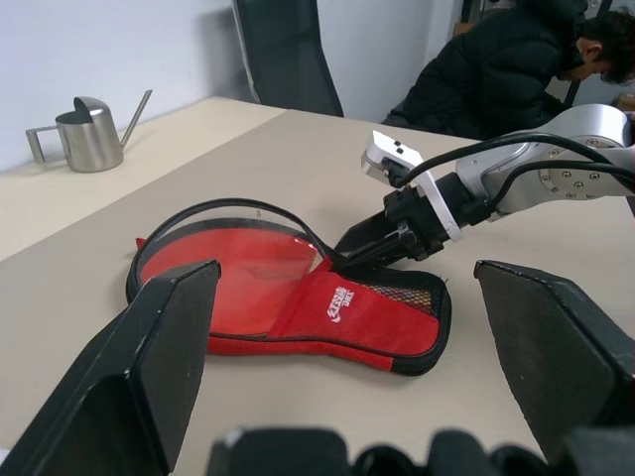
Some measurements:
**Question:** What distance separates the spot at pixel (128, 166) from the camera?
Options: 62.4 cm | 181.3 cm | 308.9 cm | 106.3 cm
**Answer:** 62.4 cm

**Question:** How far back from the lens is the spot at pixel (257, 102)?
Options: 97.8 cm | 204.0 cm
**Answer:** 97.8 cm

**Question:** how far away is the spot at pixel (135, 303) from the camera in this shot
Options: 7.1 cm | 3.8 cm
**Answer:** 7.1 cm

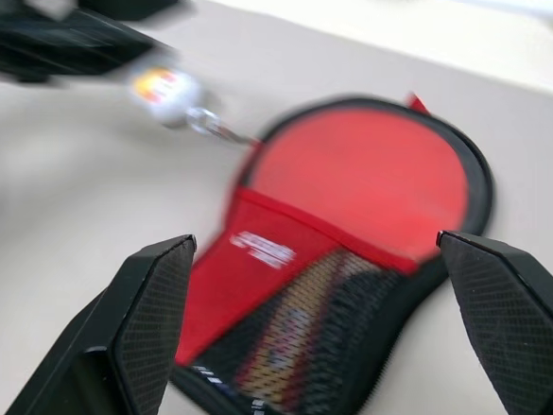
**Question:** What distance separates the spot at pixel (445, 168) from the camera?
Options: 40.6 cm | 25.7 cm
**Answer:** 25.7 cm

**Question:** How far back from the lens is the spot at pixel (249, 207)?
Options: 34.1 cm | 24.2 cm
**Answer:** 24.2 cm

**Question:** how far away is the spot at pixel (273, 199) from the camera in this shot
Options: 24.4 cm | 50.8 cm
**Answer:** 24.4 cm

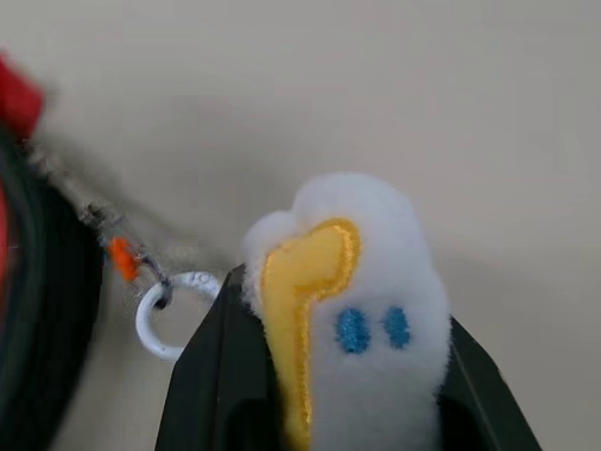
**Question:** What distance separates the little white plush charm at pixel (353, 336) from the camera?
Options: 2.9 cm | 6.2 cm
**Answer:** 6.2 cm

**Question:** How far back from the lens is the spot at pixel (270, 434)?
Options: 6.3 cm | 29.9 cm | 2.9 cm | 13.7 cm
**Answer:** 6.3 cm

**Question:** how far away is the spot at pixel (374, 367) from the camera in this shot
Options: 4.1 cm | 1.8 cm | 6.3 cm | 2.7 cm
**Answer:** 6.3 cm

